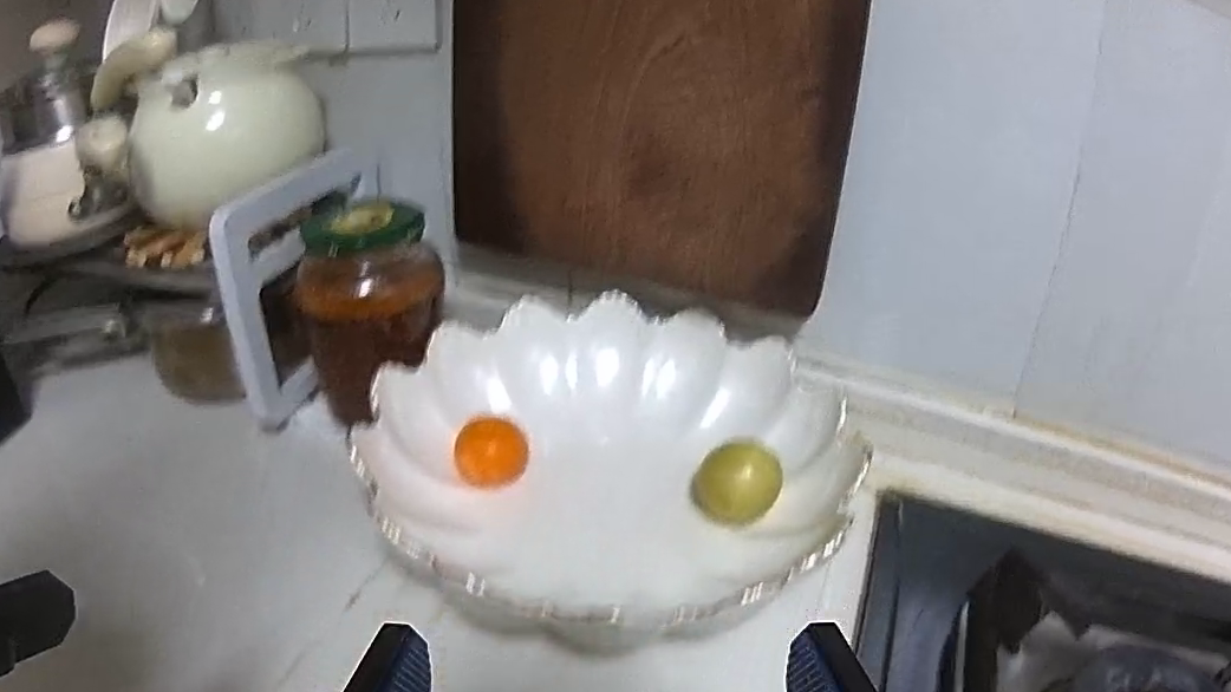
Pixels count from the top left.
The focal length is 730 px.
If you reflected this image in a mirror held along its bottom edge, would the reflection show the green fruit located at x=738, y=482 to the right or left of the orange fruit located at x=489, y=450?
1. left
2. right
2

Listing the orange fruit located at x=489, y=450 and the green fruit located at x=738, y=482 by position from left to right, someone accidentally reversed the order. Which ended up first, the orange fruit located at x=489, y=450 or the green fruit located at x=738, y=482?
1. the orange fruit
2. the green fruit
2

